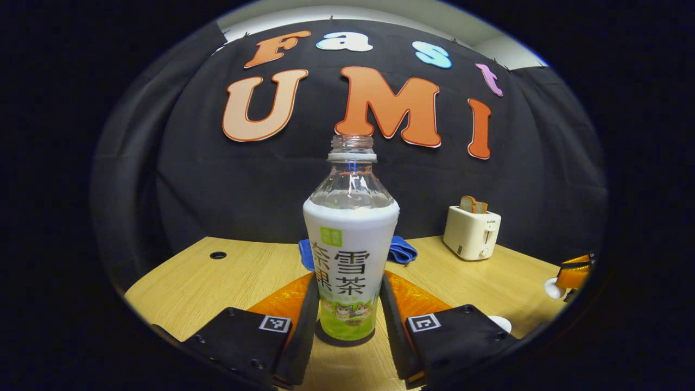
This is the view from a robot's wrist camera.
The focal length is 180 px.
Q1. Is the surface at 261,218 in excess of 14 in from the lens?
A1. Yes.

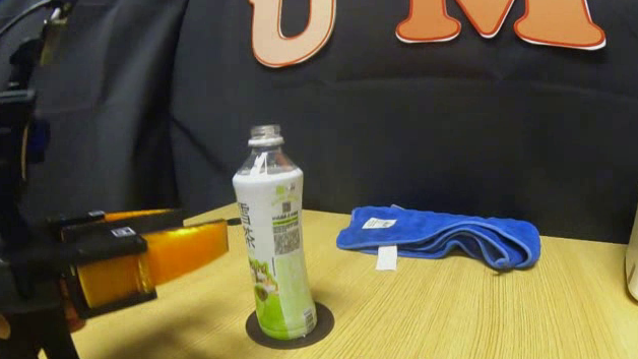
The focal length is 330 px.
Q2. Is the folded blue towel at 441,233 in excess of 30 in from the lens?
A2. No.

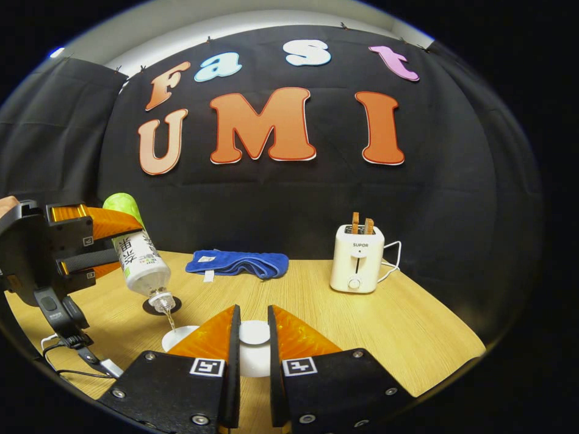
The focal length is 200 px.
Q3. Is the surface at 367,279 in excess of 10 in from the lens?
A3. Yes.

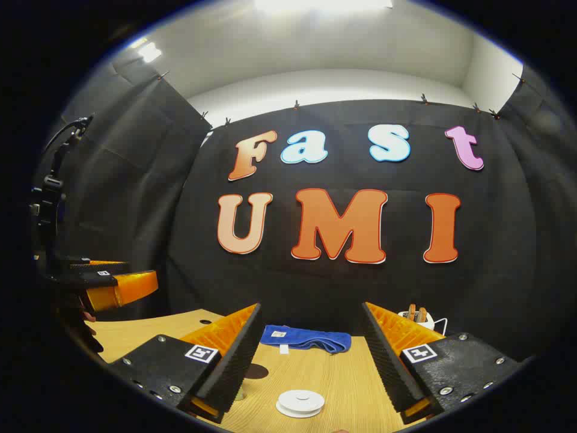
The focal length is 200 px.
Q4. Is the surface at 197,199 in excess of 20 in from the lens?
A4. Yes.

